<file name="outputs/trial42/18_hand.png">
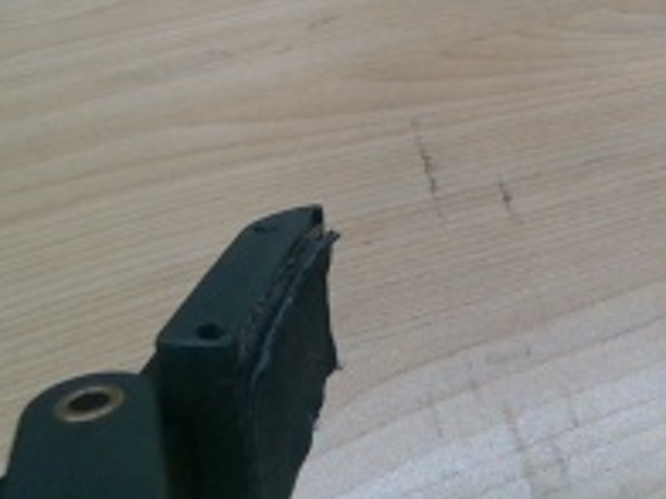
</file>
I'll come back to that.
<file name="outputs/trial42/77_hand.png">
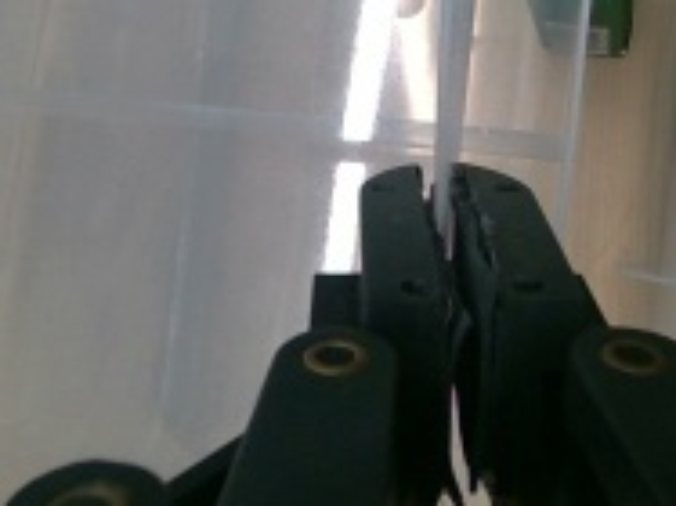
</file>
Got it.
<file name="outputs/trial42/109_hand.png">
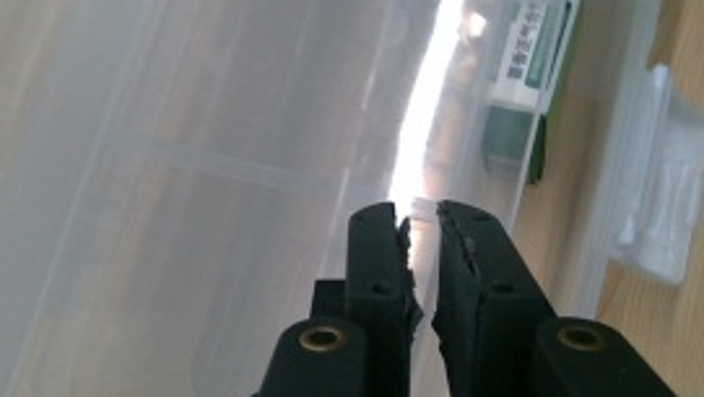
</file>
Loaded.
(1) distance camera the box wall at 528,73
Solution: 7.9in
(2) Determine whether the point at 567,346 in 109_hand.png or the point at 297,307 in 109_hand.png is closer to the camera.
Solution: the point at 567,346 in 109_hand.png
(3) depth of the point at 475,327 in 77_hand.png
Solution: 3.4in
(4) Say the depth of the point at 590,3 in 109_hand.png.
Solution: 11.8in
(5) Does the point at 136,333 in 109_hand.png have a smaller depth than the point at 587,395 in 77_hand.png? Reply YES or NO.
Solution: NO
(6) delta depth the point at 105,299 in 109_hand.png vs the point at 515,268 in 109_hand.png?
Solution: 9.1in
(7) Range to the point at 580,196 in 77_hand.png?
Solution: 10.2in
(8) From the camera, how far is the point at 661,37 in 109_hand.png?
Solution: 11.3in
